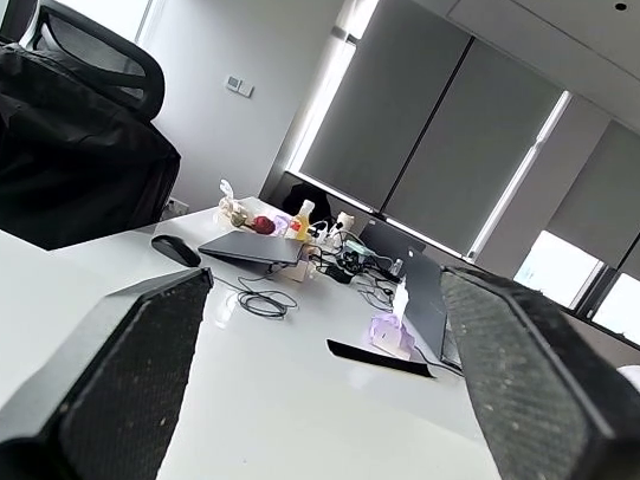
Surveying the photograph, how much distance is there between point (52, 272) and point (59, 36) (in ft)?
1.886

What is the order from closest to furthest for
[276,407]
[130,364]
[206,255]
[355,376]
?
[130,364]
[276,407]
[355,376]
[206,255]

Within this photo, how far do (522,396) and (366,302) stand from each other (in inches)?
42.25

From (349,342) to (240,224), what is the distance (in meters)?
0.650

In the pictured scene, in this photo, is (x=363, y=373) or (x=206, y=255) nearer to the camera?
(x=363, y=373)

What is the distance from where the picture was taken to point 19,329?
0.356m

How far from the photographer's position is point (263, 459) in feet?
1.151

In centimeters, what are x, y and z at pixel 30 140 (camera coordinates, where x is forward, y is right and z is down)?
(65.5, -52.6, -18.1)

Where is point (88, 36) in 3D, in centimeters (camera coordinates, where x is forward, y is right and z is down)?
(75.0, -47.6, -41.8)

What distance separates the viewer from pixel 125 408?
61 mm

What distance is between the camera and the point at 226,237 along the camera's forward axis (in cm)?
100.4

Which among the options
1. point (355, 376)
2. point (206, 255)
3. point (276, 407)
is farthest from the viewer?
point (206, 255)

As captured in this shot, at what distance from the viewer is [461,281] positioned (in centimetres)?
8.7

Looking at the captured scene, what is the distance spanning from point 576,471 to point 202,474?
337 mm

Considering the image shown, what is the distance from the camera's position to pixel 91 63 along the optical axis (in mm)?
766

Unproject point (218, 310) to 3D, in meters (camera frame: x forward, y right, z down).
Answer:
(0.602, -0.173, 0.120)

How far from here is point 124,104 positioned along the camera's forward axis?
76.0cm

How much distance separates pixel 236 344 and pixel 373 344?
0.380 meters

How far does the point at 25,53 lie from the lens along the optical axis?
0.677 m

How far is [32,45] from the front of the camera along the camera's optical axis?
2.537 feet

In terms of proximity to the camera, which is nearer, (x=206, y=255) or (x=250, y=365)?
(x=250, y=365)

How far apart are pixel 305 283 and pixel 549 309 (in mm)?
951

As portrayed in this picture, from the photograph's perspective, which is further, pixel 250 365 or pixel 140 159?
pixel 140 159
